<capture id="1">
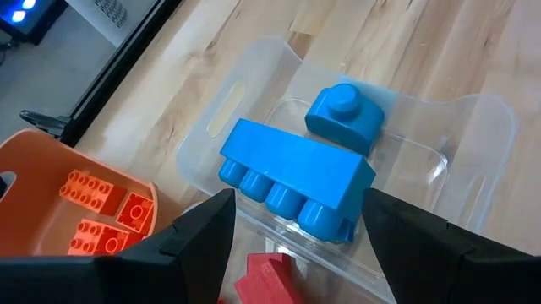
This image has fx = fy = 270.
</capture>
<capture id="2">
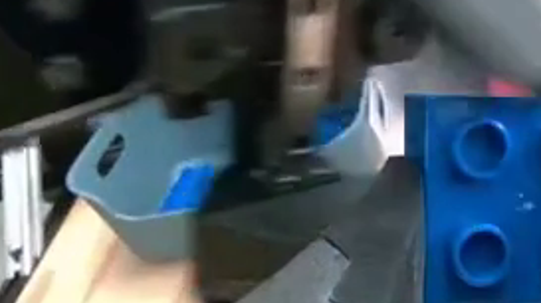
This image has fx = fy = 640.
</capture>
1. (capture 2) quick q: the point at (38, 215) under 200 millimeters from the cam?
no
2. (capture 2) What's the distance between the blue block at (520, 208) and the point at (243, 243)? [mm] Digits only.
86
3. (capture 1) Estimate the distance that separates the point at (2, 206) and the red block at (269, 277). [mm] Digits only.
286
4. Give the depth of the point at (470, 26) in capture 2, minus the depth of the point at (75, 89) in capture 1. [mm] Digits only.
-1652
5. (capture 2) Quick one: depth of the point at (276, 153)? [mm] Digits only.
179
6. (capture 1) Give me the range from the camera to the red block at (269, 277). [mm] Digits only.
178
